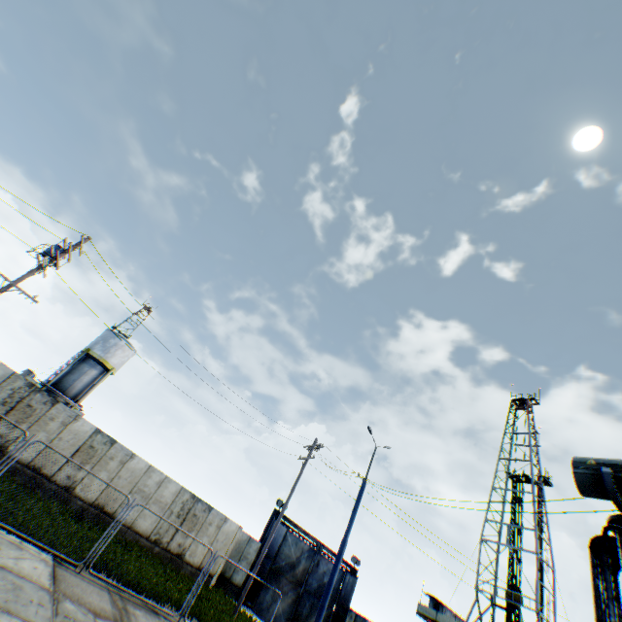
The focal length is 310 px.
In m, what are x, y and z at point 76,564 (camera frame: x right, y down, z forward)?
(-7.11, 7.67, 9.42)

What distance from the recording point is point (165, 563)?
17.0m

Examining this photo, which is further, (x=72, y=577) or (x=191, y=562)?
(x=191, y=562)

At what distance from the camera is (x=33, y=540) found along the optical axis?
9.01m

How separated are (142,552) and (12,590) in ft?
39.0

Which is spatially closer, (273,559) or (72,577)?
(72,577)

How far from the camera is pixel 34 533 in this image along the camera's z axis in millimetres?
9539

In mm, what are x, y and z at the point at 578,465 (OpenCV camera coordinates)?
(5835, 3357, 6777)

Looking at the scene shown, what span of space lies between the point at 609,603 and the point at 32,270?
2093cm

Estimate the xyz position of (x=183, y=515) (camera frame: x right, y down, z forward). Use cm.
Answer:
(-771, 1233, 1875)

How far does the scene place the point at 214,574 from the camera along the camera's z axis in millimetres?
18922

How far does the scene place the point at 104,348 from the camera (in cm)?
3334

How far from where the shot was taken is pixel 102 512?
54.2ft

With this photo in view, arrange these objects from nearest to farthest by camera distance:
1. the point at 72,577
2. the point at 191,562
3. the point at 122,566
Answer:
the point at 72,577 → the point at 122,566 → the point at 191,562

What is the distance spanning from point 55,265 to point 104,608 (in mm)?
13343

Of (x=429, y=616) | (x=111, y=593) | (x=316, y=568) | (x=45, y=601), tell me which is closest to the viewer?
(x=45, y=601)

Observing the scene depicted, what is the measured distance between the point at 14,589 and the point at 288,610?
25331 mm

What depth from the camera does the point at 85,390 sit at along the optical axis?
32031 millimetres

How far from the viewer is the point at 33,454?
1553 cm

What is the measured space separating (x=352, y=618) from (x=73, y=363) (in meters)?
35.5

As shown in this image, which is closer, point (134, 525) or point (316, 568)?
point (134, 525)

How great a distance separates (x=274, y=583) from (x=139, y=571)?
16510 mm

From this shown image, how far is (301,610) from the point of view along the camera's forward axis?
24.9 metres
